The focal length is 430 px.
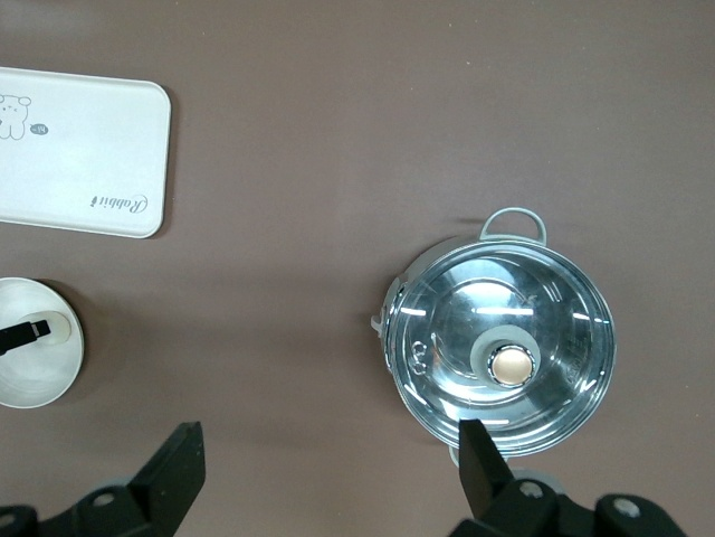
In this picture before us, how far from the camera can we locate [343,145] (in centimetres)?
59.4

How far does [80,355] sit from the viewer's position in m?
0.642

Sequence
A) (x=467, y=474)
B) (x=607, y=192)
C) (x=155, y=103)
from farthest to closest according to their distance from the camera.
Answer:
(x=155, y=103) → (x=607, y=192) → (x=467, y=474)

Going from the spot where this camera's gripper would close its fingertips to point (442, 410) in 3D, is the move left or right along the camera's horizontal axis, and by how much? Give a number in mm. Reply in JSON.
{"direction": "right", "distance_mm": 109}

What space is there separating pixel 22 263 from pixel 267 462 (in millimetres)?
479

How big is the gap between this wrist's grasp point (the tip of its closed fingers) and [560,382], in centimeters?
43.0

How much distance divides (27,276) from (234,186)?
356mm

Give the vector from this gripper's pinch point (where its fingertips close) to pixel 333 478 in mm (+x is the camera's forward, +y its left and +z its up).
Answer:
(473, 29, -248)

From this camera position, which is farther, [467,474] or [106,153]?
[106,153]

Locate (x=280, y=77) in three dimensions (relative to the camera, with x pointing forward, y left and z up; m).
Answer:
(0.593, 0.109, 0.265)

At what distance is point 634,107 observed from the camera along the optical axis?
555mm

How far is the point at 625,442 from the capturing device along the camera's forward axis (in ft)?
1.946

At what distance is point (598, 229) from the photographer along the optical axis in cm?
57.3

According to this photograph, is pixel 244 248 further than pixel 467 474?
Yes

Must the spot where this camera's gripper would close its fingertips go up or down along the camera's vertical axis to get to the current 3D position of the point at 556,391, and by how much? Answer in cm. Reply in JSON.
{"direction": "down", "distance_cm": 8.3}

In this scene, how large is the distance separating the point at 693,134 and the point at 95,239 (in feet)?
2.745

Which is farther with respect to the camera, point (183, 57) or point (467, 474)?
point (183, 57)

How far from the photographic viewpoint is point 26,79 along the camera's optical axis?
622 millimetres

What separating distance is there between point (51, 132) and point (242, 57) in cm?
30.4

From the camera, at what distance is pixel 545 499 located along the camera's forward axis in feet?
0.327

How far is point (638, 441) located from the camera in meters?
0.591

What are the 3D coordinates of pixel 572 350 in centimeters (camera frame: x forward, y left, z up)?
(50.6, -25.0, -9.5)

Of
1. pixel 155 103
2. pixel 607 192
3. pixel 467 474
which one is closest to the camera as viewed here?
pixel 467 474

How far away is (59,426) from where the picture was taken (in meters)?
0.671

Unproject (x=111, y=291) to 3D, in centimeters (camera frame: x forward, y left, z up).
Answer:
(64.3, 37.3, -3.2)

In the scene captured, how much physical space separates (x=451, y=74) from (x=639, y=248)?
341 mm

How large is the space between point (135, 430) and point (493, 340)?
0.558m
